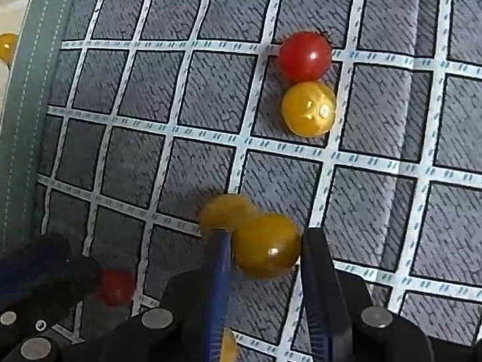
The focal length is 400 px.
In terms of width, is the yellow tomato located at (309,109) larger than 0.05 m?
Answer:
No
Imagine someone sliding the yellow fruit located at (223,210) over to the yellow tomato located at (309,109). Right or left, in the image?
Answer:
right
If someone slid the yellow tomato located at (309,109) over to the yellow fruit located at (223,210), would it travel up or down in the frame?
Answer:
down
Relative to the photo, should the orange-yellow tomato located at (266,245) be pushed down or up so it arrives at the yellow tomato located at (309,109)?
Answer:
up
